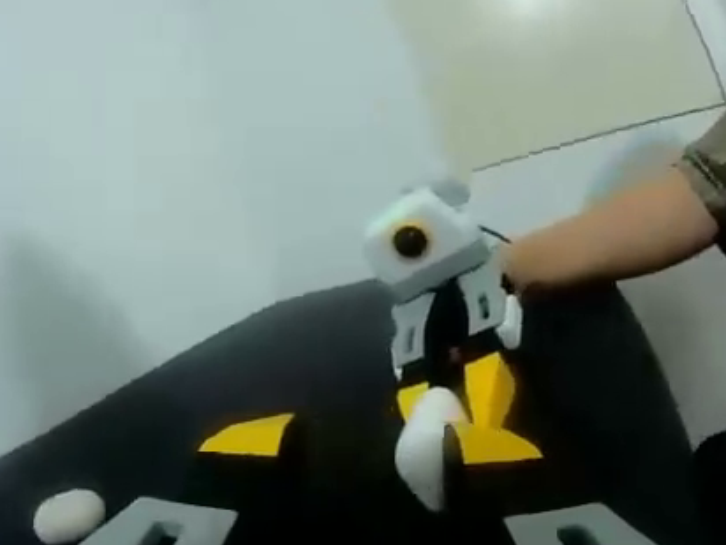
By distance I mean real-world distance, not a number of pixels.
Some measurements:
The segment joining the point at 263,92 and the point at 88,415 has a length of 0.74 m.
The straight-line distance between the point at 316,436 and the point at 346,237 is 0.59 m.
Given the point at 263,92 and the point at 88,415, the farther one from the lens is the point at 263,92.
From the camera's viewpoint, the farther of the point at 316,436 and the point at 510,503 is the point at 316,436.
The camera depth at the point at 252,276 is 0.84 m.
